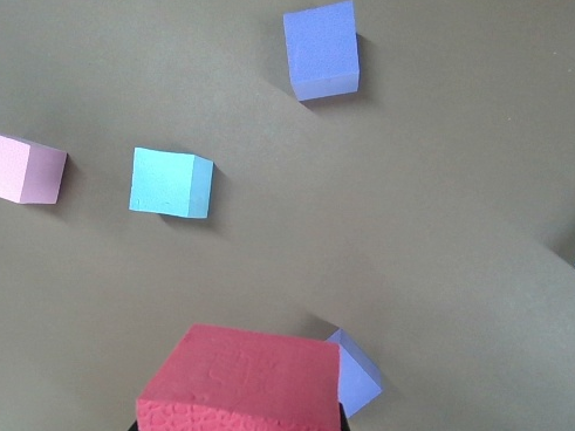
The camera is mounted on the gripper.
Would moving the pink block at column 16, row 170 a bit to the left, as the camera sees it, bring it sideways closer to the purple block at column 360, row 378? No
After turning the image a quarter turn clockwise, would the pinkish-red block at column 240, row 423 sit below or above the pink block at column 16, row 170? Below
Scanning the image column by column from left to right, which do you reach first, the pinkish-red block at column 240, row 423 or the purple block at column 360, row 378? The pinkish-red block
